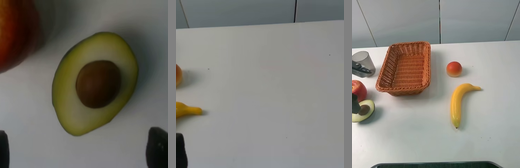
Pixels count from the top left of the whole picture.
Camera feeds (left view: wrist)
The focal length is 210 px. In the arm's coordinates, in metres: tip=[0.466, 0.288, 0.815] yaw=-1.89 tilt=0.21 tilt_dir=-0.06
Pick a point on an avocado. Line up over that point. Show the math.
Avocado: pixel (96, 82)
Where the gripper would land: (78, 109)
Error right in the image ≈ 0.014 m
Error up in the image ≈ 0.025 m
Image right, in the arm's axes = (cos(yaw), sin(yaw)) = (cos(-1.89), sin(-1.89)) = (-0.314, -0.949)
Image up, in the arm's axes = (-sin(yaw), cos(yaw)) = (0.949, -0.314)
Move = error right · image right + error up · image up = 0.014 · (-0.314, -0.949) + 0.025 · (0.949, -0.314) = (0.019, -0.021) m
New position = tip + move = (0.466, 0.288) + (0.019, -0.021) = (0.485, 0.267) m
Length of the move = √(0.019² + (-0.021)²) = 0.028 m
Lined up before the move (within 0.02 m)? 0.028 ≥ 0.02, so no
